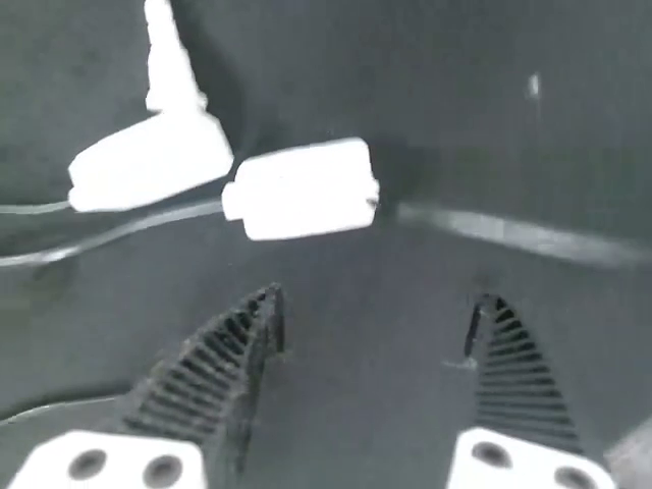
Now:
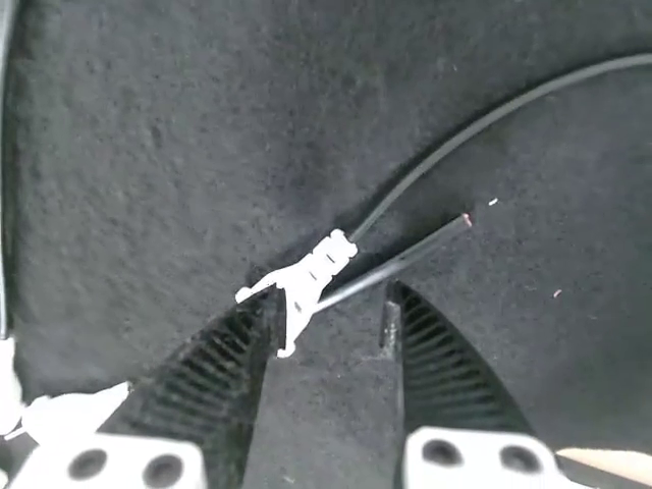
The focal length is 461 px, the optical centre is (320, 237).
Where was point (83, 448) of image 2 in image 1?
on the gripper
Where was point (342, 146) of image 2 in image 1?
out of view
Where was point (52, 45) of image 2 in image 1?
out of view
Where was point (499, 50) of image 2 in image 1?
out of view
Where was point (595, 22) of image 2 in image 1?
[14, 392]
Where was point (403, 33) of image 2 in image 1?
out of view
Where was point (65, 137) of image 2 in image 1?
out of view
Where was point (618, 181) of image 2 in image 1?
hidden
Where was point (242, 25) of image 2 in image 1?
out of view
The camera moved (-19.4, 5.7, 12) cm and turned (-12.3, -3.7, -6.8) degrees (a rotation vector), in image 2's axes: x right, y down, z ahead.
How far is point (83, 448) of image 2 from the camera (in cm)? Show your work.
Match in image 1: it moves with the camera, so can't triangulate
Depth by eye ≈ 7.6 cm
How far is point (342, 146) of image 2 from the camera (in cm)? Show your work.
Match in image 1: out of view, so can't triangulate
Depth by eye ≈ 12.5 cm
